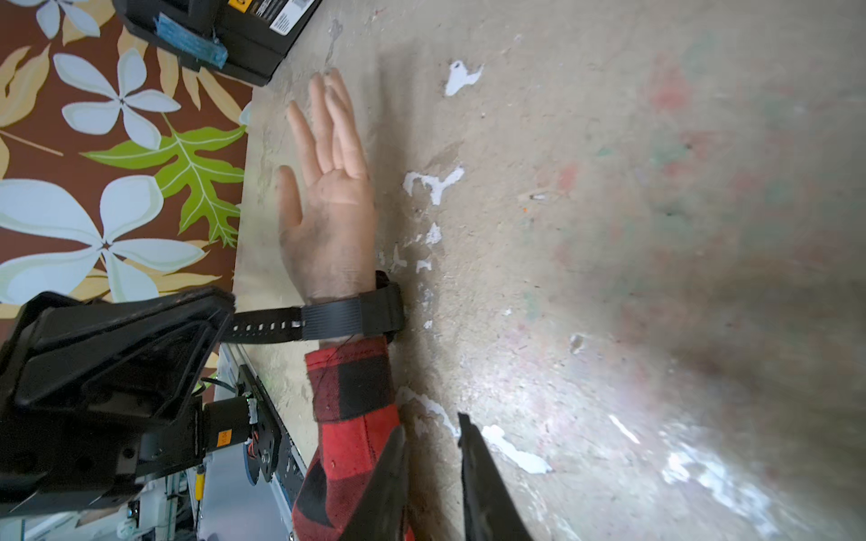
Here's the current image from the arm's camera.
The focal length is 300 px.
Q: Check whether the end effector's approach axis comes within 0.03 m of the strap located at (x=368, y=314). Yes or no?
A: no
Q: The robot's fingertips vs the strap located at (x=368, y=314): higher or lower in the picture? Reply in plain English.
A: The robot's fingertips are lower in the picture.
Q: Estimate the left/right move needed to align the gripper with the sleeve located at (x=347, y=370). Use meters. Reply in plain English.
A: It's 0.054 m to the left.
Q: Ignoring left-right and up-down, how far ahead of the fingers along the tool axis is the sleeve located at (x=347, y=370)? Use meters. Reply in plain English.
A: Around 0.083 m forward.
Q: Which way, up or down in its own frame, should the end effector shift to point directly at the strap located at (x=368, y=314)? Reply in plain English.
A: It's down.
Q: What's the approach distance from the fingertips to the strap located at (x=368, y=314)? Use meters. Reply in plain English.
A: Approximately 0.106 m.
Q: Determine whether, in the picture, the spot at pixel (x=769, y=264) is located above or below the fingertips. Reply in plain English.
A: The spot at pixel (x=769, y=264) appears above the fingertips in the picture.
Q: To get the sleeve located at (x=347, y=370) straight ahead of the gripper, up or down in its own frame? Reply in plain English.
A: Go down.
